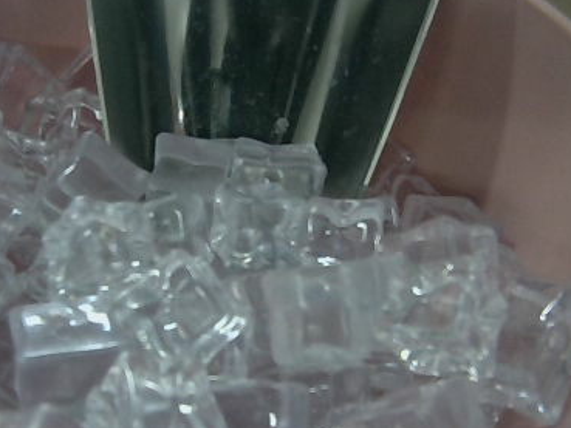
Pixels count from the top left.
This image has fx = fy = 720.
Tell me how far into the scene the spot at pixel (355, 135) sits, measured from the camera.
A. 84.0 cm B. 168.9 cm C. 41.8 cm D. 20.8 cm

D

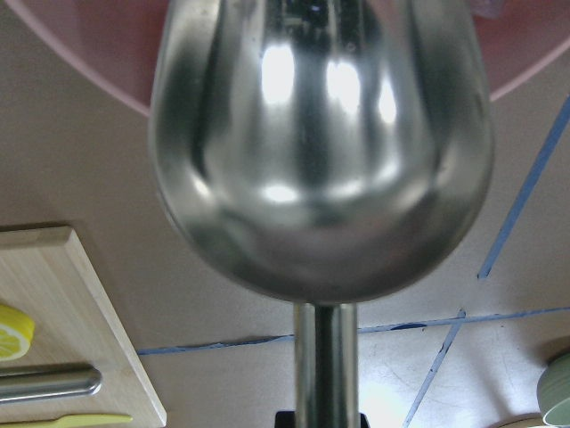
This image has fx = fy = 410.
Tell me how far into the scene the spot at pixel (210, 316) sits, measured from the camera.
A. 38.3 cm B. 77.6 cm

A

